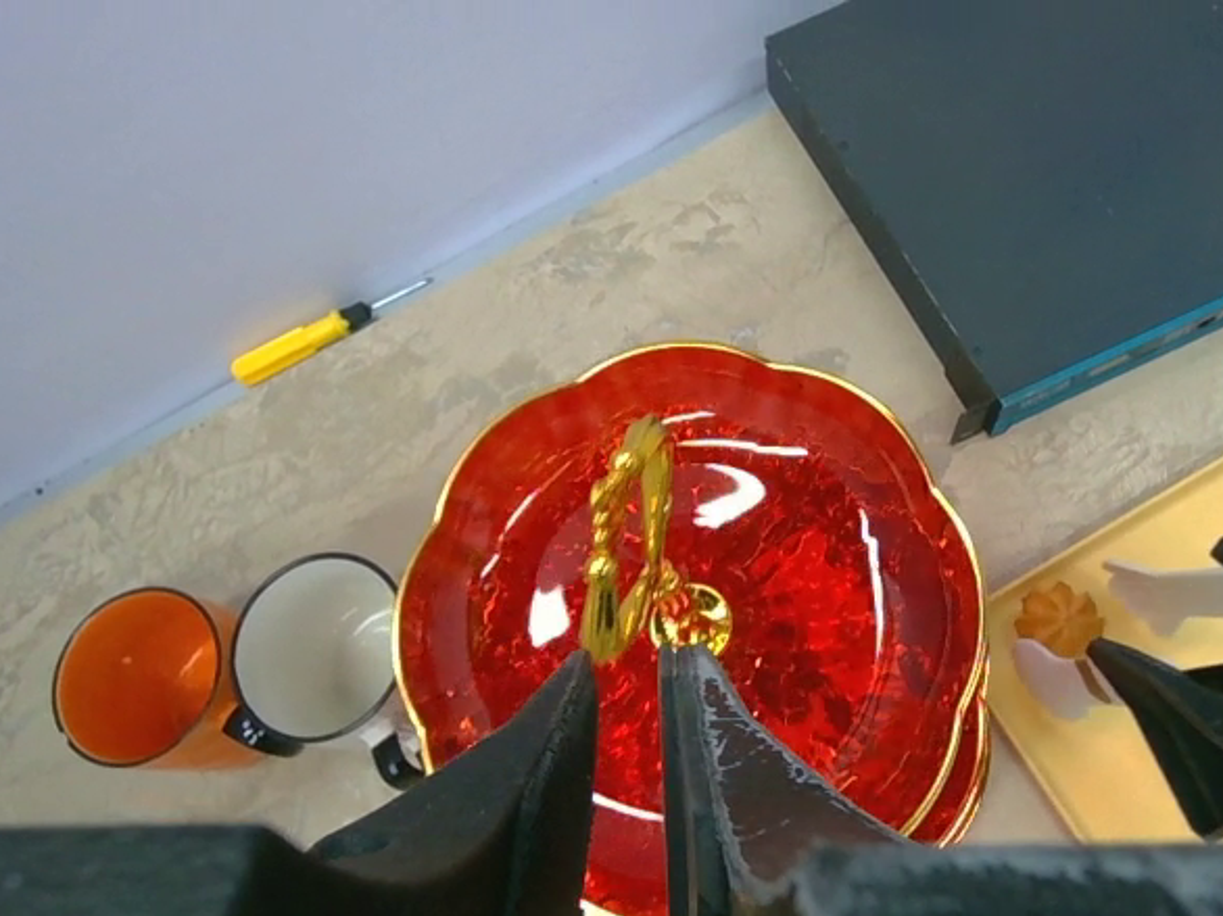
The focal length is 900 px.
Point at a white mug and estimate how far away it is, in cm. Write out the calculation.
Pixel: (314, 677)
Edge pixels: (323, 553), (323, 743)
Apparent size = 743 − 553 = 190 px
Actual size ≈ 9.4 cm
Distance = focal length × actual size ÷ apparent size = 900 × 9.4 ÷ 190 = 44.5 cm
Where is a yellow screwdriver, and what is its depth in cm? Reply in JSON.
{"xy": [307, 339], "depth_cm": 58.4}
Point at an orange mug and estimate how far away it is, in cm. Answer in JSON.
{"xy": [142, 679], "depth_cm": 47.0}
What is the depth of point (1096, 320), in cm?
46.9
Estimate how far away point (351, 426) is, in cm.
56.0
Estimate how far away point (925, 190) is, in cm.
50.9
